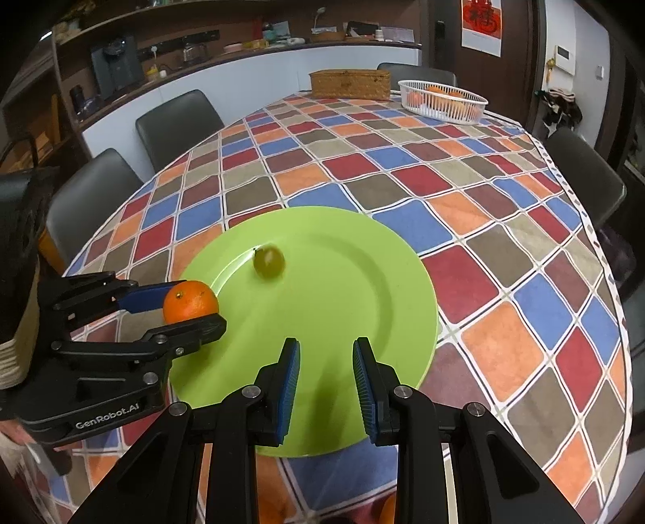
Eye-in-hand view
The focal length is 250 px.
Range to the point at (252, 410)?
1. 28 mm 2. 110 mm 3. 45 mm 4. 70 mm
4.

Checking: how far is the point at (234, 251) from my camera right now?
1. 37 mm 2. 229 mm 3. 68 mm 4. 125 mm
2.

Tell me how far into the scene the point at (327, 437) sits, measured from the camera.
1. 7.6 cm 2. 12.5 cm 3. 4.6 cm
2.

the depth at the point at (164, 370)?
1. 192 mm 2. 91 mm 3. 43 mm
2.

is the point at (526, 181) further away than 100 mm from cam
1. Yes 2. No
1.

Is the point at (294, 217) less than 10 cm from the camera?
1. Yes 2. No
2.

